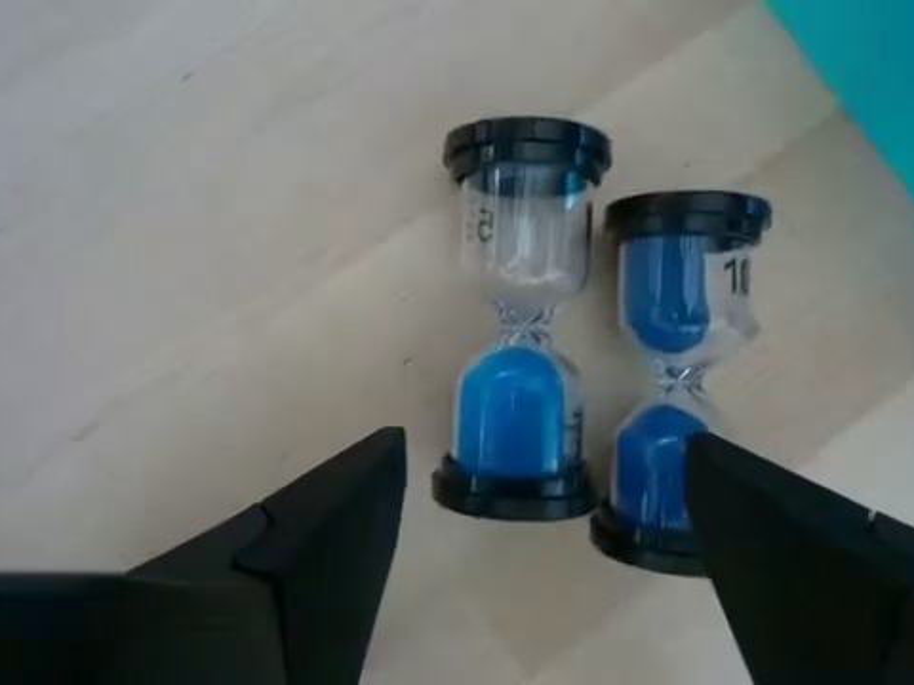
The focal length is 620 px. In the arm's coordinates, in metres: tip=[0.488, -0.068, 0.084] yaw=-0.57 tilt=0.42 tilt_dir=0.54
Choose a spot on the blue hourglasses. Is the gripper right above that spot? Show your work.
Blue hourglasses: at (518, 332)
Where the gripper would land: (486, 426)
Gap right in the image ≈ 0.012 m
Gap up in the image ≈ 0.026 m
Image right, in the arm's axes = (cos(yaw), sin(yaw)) = (cos(-0.57), sin(-0.57)) = (0.842, -0.540)
Image up, in the arm's axes = (-sin(yaw), cos(yaw)) = (0.540, 0.842)
Move = gap right × image right + gap up × image up = 0.012 × (0.842, -0.540) + 0.026 × (0.540, 0.842) = (0.024, 0.015) m
New position = tip + move = (0.488, -0.068) + (0.024, 0.015) = (0.512, -0.053) m
Length of the move = √(0.024² + 0.015²) = 0.028 m
Lined up (within 0.02 m)? 0.028 ≥ 0.02, so no
